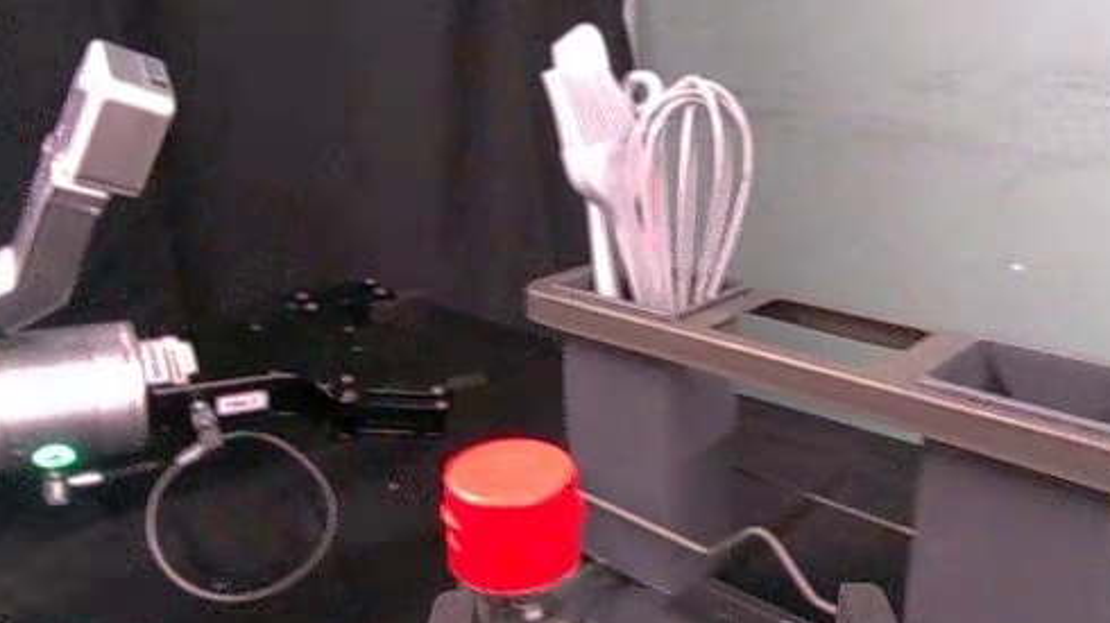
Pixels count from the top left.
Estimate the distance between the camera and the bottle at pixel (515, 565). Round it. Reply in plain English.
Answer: About 19 cm.
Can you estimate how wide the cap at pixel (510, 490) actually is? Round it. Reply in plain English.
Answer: Best guess: 3 cm.
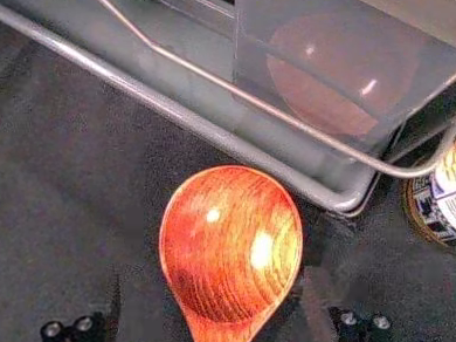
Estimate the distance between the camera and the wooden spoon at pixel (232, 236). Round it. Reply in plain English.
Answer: About 20 cm.
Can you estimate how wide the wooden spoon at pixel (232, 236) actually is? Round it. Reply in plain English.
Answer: Best guess: 6 cm.
